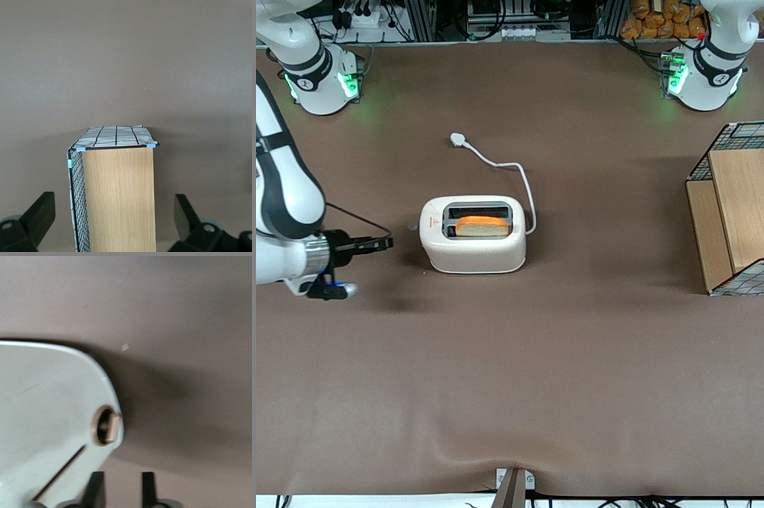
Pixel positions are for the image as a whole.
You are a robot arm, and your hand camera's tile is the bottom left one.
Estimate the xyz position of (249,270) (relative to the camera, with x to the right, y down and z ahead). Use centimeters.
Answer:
(8.1, -7.4, 17.9)

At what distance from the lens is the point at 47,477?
0.701 ft

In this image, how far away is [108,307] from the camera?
250mm

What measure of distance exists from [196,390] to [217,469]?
97 millimetres

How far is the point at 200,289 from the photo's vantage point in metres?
0.202

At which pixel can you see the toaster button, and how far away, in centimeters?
(107,427), 26.6 centimeters

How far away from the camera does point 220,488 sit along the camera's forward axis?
0.295 m

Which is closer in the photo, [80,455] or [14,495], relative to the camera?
[14,495]

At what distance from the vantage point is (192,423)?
269 mm

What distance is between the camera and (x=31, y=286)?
0.283 metres

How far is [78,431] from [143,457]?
12.3 centimetres

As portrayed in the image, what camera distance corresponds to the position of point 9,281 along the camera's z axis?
29.5 centimetres

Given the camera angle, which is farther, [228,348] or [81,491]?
[81,491]

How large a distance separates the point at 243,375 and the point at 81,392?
0.138 m

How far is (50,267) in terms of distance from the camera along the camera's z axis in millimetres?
261

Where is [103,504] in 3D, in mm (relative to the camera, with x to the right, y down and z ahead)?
(-13, 69, 156)

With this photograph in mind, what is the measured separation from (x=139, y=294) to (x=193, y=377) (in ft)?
0.277

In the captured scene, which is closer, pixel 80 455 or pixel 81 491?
pixel 80 455
